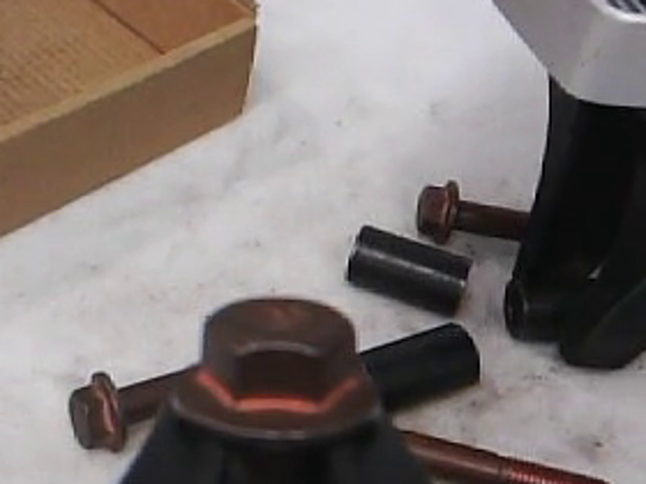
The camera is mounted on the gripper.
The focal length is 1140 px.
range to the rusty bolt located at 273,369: 4in.
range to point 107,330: 13in.
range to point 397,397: 12in.
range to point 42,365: 12in.
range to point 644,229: 11in.
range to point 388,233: 13in.
